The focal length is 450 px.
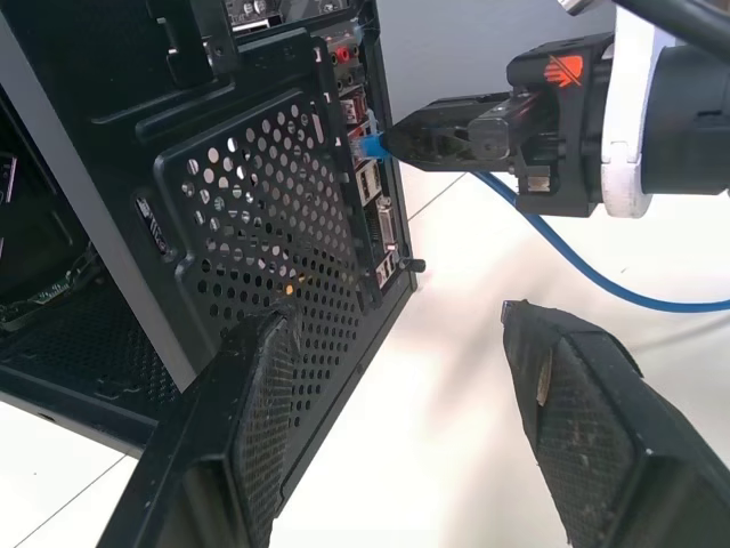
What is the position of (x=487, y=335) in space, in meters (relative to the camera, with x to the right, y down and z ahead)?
(0.078, 0.037, 0.288)

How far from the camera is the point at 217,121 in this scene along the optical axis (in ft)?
0.522

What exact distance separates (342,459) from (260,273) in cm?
10.8

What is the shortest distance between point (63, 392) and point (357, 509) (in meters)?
0.223

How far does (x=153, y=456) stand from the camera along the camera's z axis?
61 mm

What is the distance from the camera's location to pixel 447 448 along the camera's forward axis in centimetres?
22.3

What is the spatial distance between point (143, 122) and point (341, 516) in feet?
0.583

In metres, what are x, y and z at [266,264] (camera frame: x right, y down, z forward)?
(-0.041, -0.005, 0.188)

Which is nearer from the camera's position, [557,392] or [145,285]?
[557,392]

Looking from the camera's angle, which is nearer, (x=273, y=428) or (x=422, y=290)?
(x=273, y=428)

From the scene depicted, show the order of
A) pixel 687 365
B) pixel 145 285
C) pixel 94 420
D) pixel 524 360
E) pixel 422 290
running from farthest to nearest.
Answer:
pixel 422 290, pixel 94 420, pixel 687 365, pixel 145 285, pixel 524 360

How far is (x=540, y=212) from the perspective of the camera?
6.84 inches

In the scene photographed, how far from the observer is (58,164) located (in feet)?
0.396

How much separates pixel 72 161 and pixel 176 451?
0.096m

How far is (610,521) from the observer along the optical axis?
6.2 cm

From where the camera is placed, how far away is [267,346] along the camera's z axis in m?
0.079

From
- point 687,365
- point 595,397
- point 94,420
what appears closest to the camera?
point 595,397

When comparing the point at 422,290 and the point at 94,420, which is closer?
the point at 94,420

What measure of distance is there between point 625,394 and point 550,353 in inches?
0.62

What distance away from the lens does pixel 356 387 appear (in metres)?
0.270

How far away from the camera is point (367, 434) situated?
0.239 meters

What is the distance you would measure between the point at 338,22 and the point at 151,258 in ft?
0.503

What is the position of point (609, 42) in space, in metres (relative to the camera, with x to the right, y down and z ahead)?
(0.079, -0.076, 0.144)
